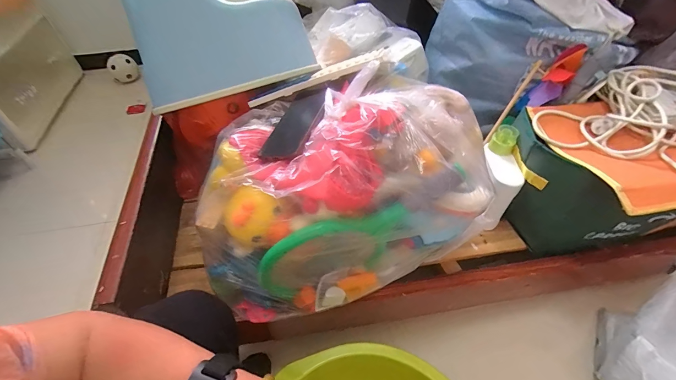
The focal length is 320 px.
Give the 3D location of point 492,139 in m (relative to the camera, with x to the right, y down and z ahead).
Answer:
(0.340, -0.111, 0.698)

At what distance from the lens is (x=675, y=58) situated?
2.299 ft

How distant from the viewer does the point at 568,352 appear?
30.44 inches

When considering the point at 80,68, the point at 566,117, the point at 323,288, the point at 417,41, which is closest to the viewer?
the point at 323,288

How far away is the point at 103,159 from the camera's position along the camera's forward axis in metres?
1.47

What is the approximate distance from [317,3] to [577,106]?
2.697 ft

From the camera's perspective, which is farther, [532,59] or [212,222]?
[532,59]

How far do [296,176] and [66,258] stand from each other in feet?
4.87

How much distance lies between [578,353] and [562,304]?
0.12m

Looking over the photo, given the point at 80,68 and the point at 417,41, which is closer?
the point at 417,41

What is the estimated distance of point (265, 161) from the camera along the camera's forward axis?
47.7 cm

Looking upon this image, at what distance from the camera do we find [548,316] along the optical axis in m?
0.83

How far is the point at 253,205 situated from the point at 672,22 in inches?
36.38

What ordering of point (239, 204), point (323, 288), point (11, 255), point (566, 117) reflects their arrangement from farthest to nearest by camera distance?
1. point (11, 255)
2. point (566, 117)
3. point (323, 288)
4. point (239, 204)

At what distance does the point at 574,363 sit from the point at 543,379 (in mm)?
88

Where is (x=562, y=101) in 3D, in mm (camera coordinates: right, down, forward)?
(495, -194, 697)

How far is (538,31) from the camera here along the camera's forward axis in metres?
0.66

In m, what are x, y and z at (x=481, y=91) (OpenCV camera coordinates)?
(0.376, -0.258, 0.832)

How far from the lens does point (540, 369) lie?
752 millimetres

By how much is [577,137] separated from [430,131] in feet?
1.31

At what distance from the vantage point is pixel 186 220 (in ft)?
2.36

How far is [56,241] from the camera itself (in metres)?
1.33
